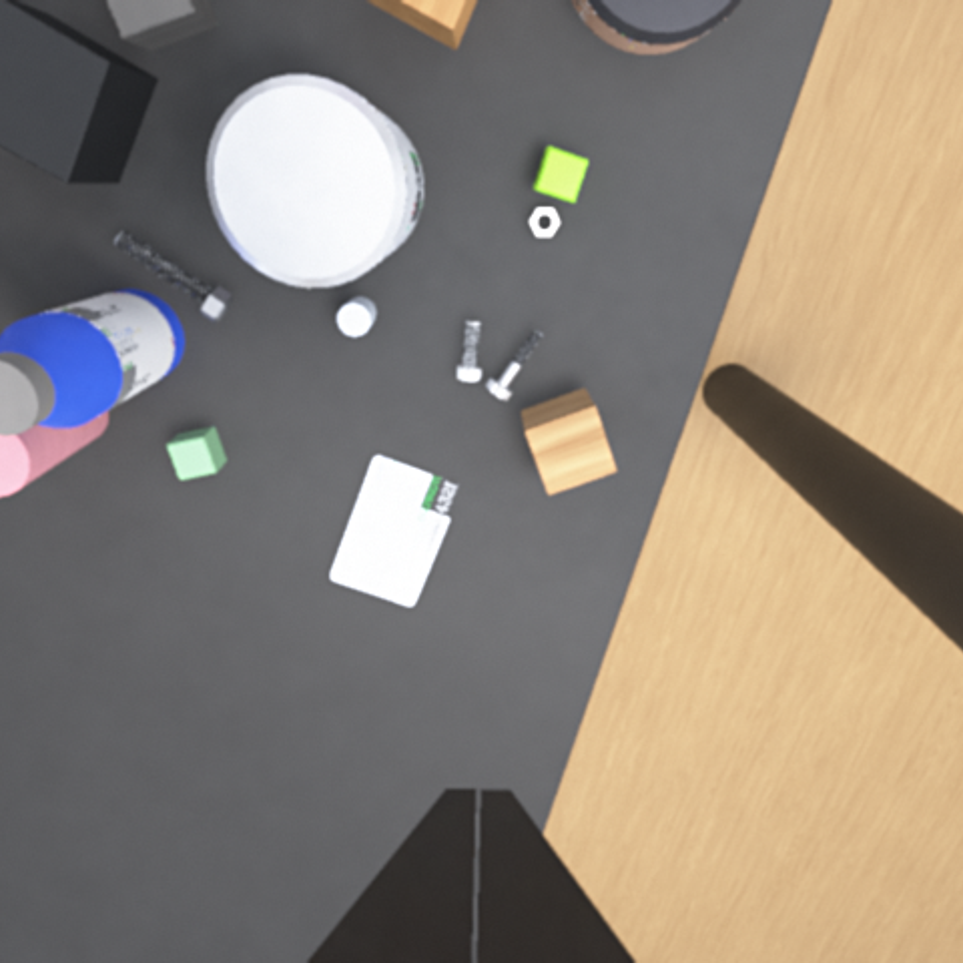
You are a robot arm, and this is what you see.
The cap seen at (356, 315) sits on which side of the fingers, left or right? left
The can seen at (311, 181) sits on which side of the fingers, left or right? left
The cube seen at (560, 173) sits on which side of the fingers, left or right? right
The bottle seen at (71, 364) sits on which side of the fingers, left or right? left
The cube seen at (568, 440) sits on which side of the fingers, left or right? right
